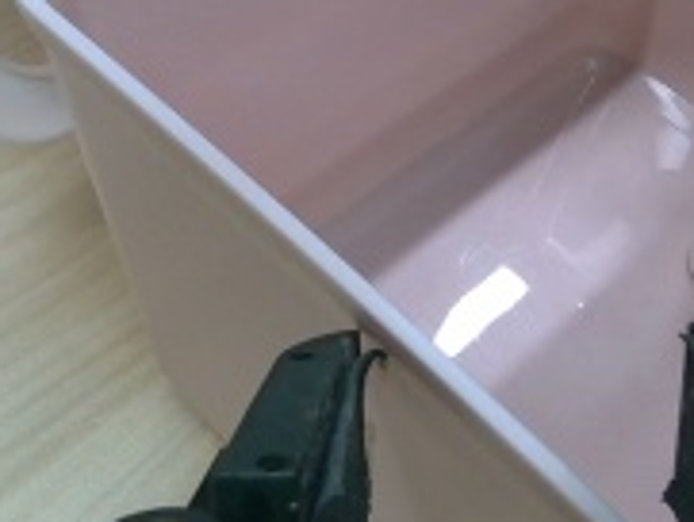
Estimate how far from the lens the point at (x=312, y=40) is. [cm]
Maybe 21.4 centimetres.

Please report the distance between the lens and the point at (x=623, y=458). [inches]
Approximately 8.6 inches.

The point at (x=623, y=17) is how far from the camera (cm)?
About 30.0 centimetres from the camera.

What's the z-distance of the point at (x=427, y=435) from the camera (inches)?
3.9 inches.

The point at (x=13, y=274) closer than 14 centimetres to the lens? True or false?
false

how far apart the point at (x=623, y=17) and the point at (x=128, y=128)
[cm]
Best guess: 23.9 centimetres.

